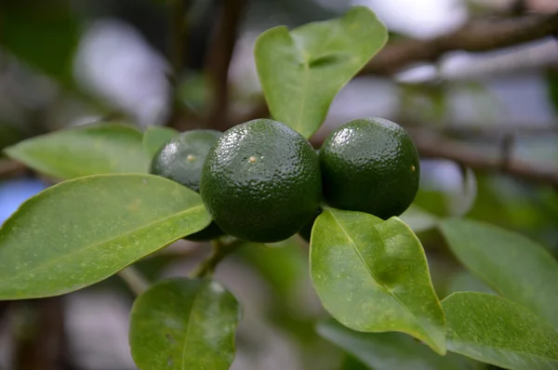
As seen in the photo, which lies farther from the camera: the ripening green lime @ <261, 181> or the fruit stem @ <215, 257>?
The fruit stem.
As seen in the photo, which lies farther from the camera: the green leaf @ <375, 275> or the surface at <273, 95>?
The surface at <273, 95>.
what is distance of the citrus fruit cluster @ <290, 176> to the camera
21.6 centimeters.
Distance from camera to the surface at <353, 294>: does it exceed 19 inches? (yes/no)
No.
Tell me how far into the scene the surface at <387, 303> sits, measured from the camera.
19.5 centimeters.
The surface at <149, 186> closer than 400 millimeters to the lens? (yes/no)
Yes.
